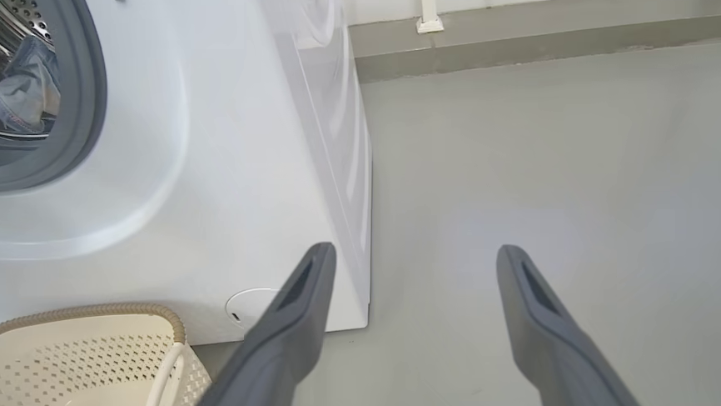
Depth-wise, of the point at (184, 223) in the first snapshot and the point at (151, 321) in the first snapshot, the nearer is the point at (184, 223) in the first snapshot.
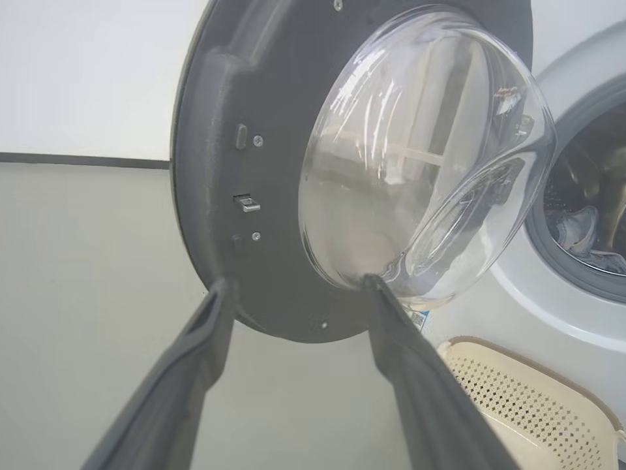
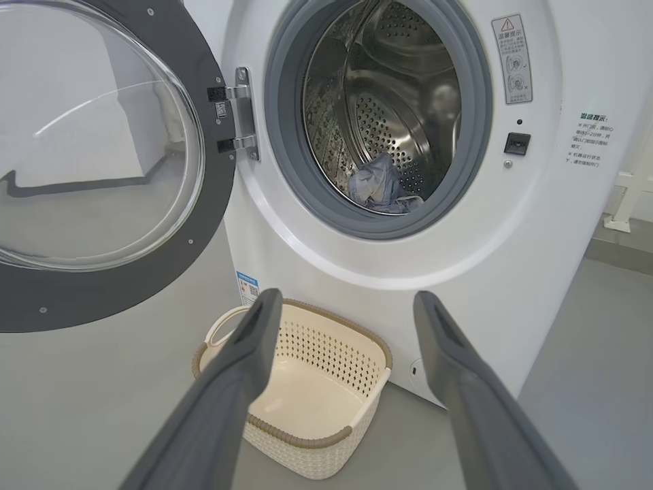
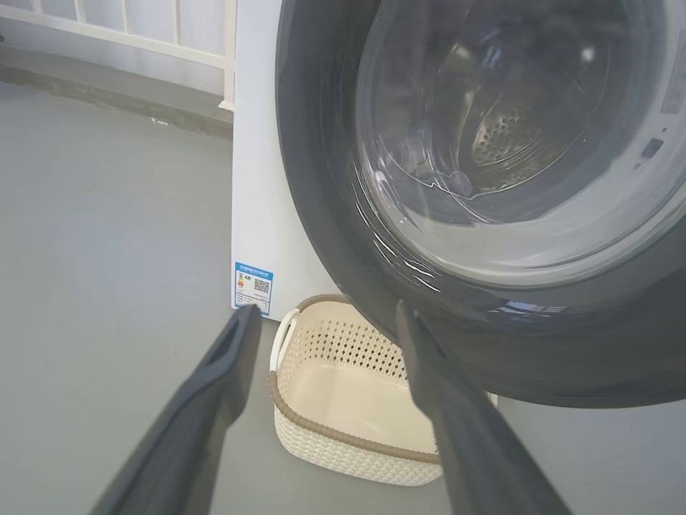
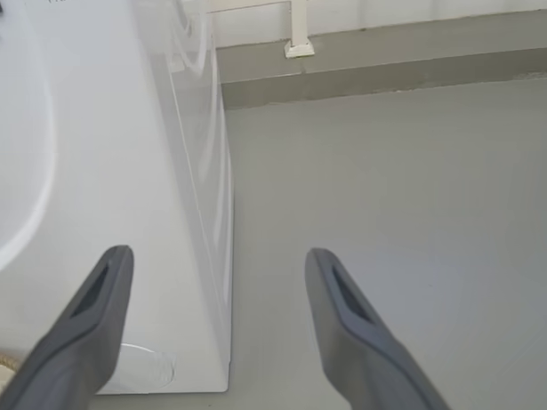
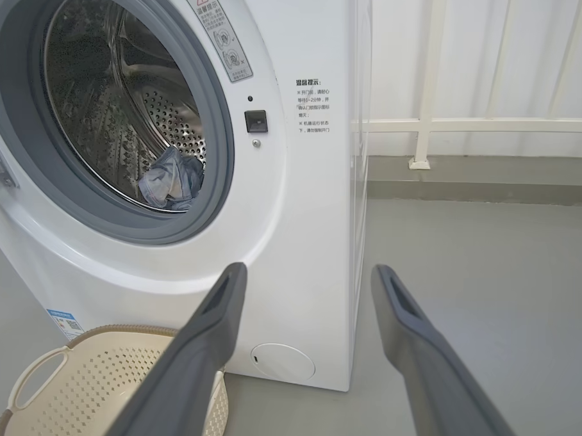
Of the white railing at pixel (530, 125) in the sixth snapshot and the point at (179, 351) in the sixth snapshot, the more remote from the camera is the white railing at pixel (530, 125) in the sixth snapshot.
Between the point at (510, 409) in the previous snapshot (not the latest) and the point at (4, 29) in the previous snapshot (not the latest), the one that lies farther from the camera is the point at (510, 409) in the previous snapshot (not the latest).
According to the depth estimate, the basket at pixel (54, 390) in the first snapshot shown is 53 cm from the camera.
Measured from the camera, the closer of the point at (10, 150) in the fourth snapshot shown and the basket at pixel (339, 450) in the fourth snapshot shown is the basket at pixel (339, 450) in the fourth snapshot shown.
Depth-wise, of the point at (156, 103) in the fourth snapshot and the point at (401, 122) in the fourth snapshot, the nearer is the point at (401, 122) in the fourth snapshot.
